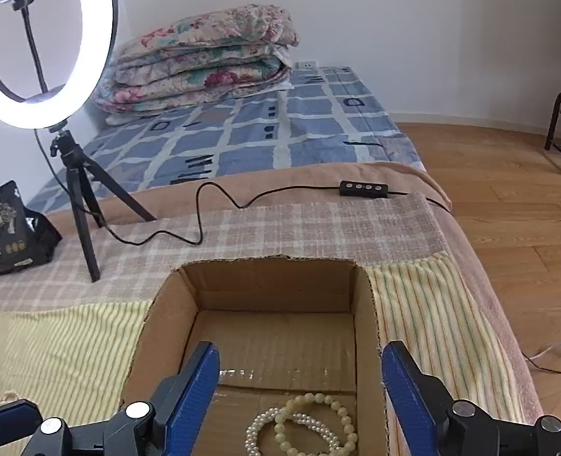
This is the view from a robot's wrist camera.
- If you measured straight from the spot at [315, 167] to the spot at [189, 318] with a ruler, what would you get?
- Somewhere around 0.329 m.
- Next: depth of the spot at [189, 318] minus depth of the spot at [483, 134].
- Something like -1.084 m.
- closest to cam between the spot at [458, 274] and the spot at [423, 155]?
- Closer: the spot at [458, 274]
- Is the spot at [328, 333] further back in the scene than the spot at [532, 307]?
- No
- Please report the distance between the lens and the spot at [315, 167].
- 0.516 m from the camera.
